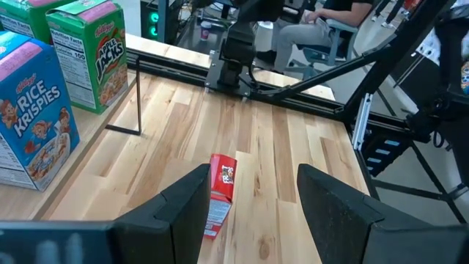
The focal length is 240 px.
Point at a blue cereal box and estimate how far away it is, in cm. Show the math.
Pixel: (39, 138)
Edge pixels: (39, 41), (39, 189)
Size in pixels = 189 − 41 = 148 px
Physical size ≈ 13.6 cm
Distance = focal length × physical size / size in pixels = 240 × 13.6 / 148 = 22.1 cm
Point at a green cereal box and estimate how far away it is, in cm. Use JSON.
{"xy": [23, 21], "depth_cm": 23.8}
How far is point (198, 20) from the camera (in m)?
2.54
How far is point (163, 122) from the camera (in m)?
0.54
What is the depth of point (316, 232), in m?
0.09
